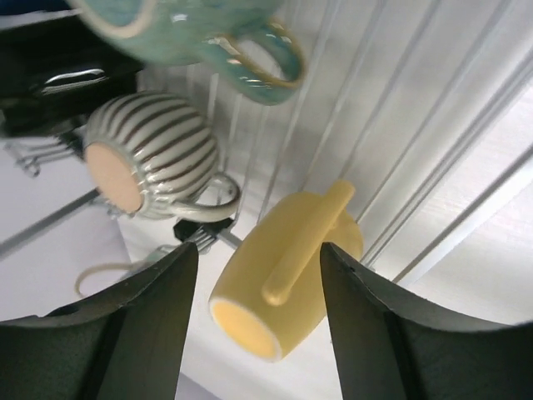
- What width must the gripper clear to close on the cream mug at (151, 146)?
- approximately 101 mm
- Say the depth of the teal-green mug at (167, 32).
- approximately 138 mm
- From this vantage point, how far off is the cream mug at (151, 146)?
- approximately 223 mm
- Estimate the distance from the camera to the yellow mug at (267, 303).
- approximately 185 mm
